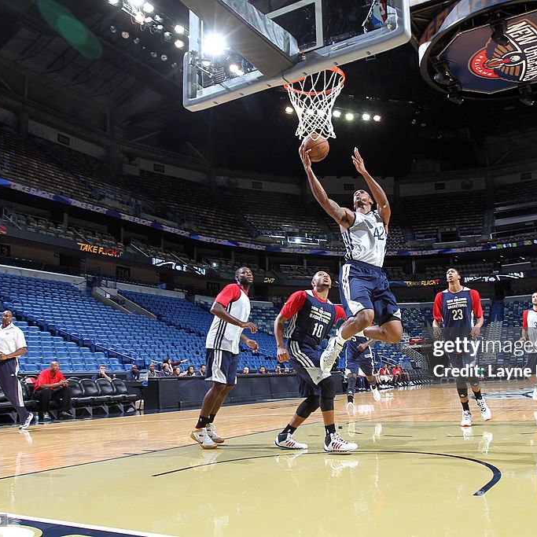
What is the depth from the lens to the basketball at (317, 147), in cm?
530.9
